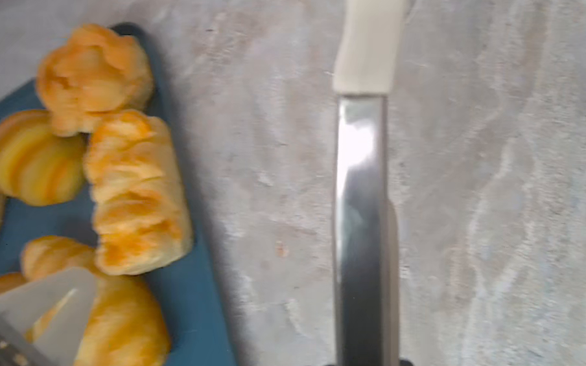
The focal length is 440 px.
Q: Depth to the spot at (x=380, y=96), please. Report lengths in centimeters. Roughly is fine. Digits only.
A: 6
Q: depth from camera for the knobbly bun near (x=94, y=76)
Report lengths in centimeters. Roughly is fine. Digits only.
A: 36
Q: In three-dimensional space, how far apart are the knobbly bun near (x=94, y=76) and the spot at (x=380, y=96)? Report lengths in centimeters. Roughly is fine. Digits only.
A: 34
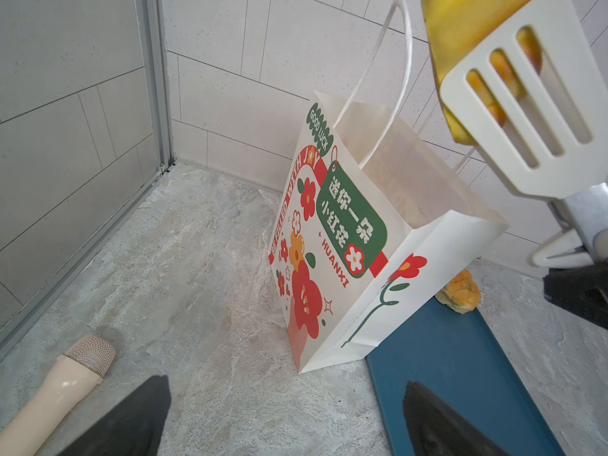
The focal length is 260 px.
Q: Depth to the beige toy microphone near (x=65, y=387), please. Report lengths in centimeters. Roughly is fine. Digits only.
A: 24
Q: depth from camera for the knobbly bun near (x=458, y=292)
Report lengths in centimeters. Roughly is fine. Digits only.
A: 52
Q: In three-dimensional space, how far apart are the knobbly bun near (x=458, y=292) and the beige toy microphone near (x=65, y=387)? Report lengths in centimeters. Roughly is fine. Digits only.
A: 62
